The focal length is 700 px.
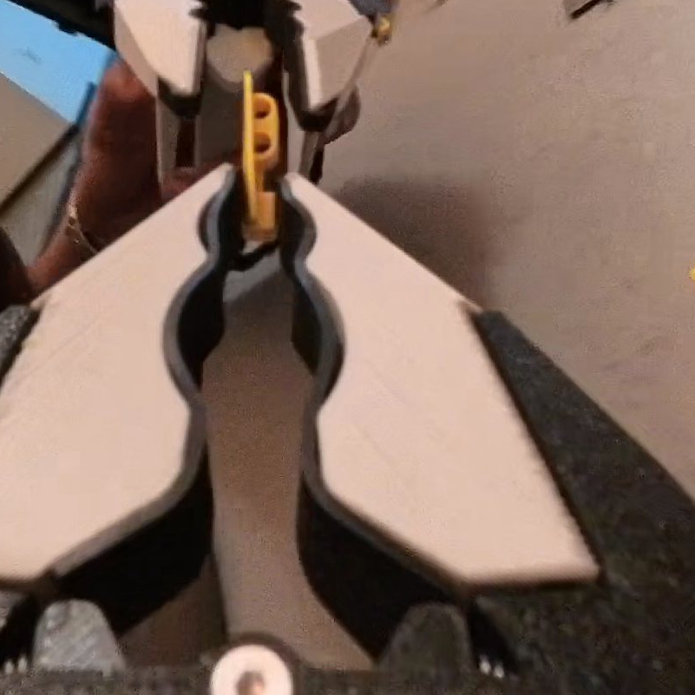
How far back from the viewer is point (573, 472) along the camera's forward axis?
0.08 m

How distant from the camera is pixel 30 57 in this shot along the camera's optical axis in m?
3.94

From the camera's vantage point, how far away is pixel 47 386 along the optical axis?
81mm

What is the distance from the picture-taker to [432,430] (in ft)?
0.27

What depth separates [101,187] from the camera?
11.60 inches

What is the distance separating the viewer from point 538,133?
0.835 ft

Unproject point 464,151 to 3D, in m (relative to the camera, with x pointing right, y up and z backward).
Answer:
(0.046, 0.081, -0.278)

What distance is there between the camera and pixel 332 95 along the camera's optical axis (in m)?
0.16

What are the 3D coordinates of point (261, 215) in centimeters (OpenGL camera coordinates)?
(-1.8, 2.7, -13.5)

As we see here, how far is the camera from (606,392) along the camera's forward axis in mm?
195

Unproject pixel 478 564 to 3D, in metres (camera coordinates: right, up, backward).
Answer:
(0.011, -0.019, -0.070)

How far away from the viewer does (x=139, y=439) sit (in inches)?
3.03
